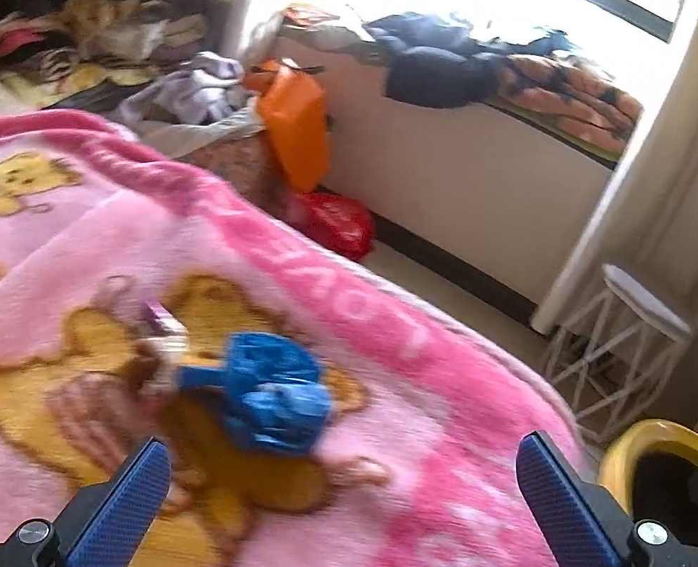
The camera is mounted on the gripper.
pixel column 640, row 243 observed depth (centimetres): 111.1
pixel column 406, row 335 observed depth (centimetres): 32.7
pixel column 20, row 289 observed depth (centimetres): 21.4
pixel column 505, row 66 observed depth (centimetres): 123.7
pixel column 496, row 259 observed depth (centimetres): 147.7
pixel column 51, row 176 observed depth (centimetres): 38.8
